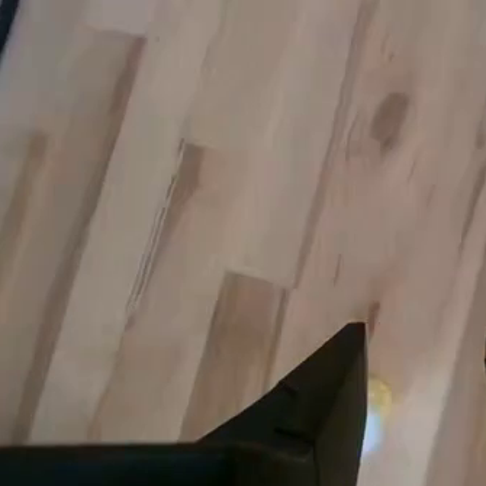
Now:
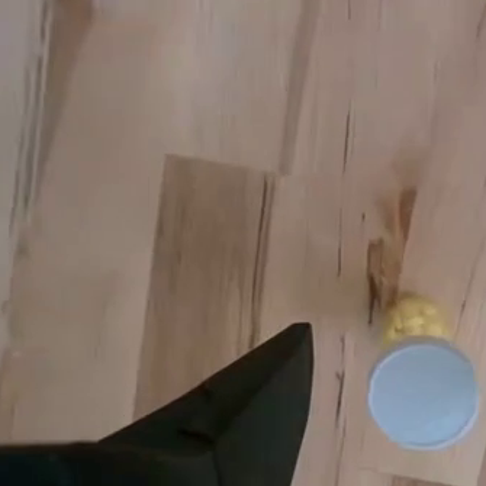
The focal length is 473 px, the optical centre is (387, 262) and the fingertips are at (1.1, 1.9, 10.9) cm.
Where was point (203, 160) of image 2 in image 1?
[247, 275]
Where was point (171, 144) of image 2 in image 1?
[229, 264]
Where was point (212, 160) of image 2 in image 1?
[252, 276]
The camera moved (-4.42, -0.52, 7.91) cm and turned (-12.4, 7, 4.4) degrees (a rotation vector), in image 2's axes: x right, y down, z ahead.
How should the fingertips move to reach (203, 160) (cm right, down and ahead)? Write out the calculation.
Match in image 1: (247, 275)
Lens distortion: small
With the camera's turn undone = (247, 275) rotated by (12.4, -7, -4.4) degrees = (176, 184)
Disparity in x = 176 − 203 = -27 px
Pixels from centre = 176 − 387 = -211 px
Depth = (focal length × move right − pixels from centre × move ahead) ÷ disparity = (473 × (-4.42) − (-211) × 7.91) ÷ (-27) = (-2090.66 − (-1669.01)) ÷ (-27) = -421.65 ÷ (-27) = 15.6 cm
Right of the camera = (x − centre x) × depth ÷ focal length = (203 − 387) × 15.6 ÷ 473 = -6.1 cm
Down from the camera = (y − centre y) × depth ÷ focal length = (160 − 262) × 15.6 ÷ 473 = -3.4 cm
Offset = (right, down, depth) − fingertips = (-6.1, -3.4, 15.6) − (1.1, 1.9, 10.9) = (-7.2, -5.3, 4.7) cm
Is that point where the fingertips would close? no
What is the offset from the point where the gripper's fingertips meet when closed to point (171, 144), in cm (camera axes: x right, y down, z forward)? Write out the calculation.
Match in image 1: (229, 264)
Lens distortion: small
With the camera's turn undone = (229, 264) rotated by (12.4, -7, -4.4) degrees = (154, 173)
Disparity in y = 173 − 144 = 29 px
Pixels from centre = 173 − 262 = -89 px
Depth = (focal length × move down − pixels from centre × move ahead) ÷ disparity = (473 × (-0.52) − (-89) × 7.91) ÷ 29 = (-245.96 − (-703.99)) ÷ 29 = 458.03 ÷ 29 = 15.8 cm
Right of the camera = (x − centre x) × depth ÷ focal length = (171 − 387) × 15.8 ÷ 473 = -7.2 cm
Down from the camera = (y − centre y) × depth ÷ focal length = (144 − 262) × 15.8 ÷ 473 = -3.9 cm
Offset = (right, down, depth) − fingertips = (-7.2, -3.9, 15.8) − (1.1, 1.9, 10.9) = (-8.3, -5.8, 4.9) cm
Is that point where the fingertips would close? no
